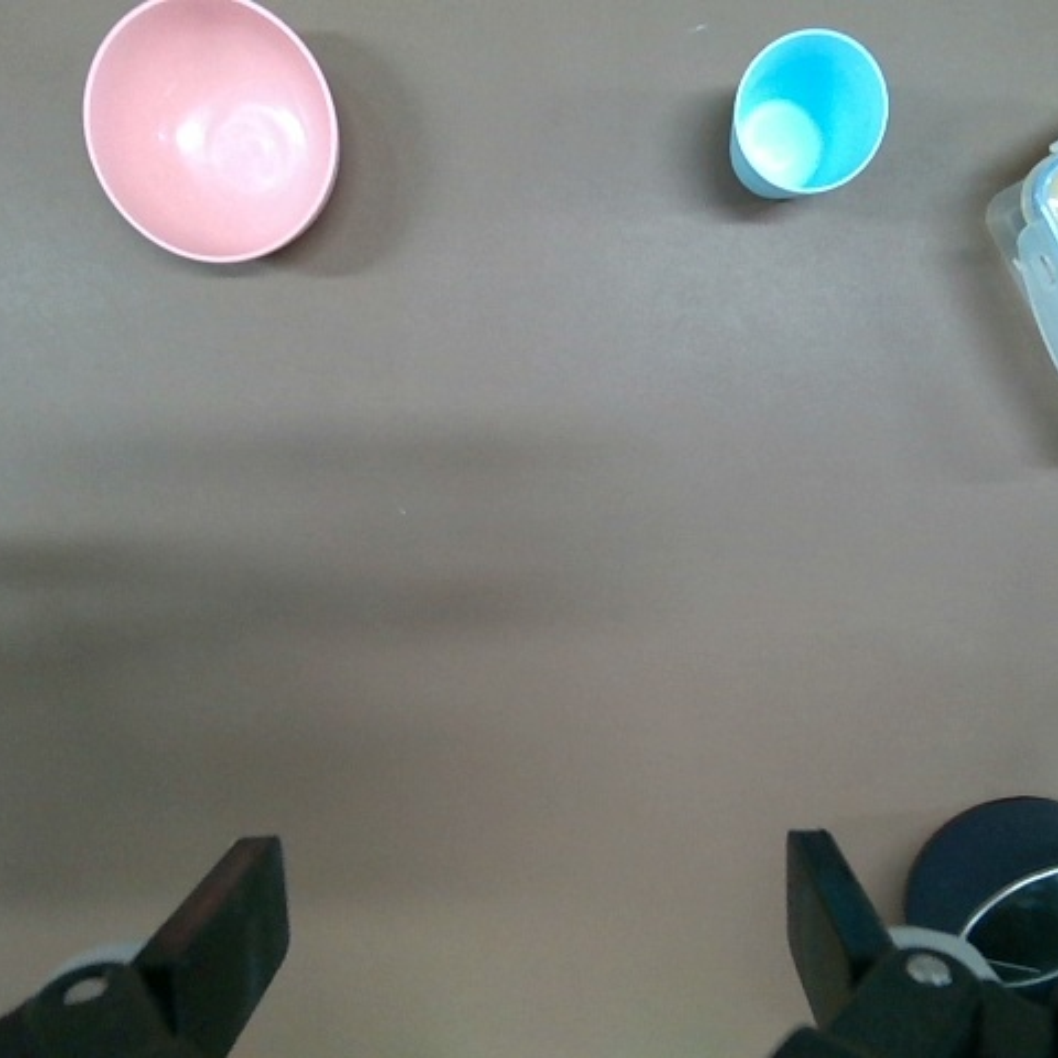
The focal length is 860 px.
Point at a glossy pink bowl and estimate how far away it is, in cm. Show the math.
Pixel: (210, 111)
Endpoints: (84, 131), (336, 131)
Size in pixels = 336 − 84 = 252 px
Physical size ≈ 13.1 cm
Distance = focal length × physical size / size in pixels = 860 × 13.1 / 252 = 44.7 cm
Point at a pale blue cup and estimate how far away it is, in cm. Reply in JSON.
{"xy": [814, 98], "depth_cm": 47.7}
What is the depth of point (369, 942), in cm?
61.2
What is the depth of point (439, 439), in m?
0.54
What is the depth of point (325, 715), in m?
0.57
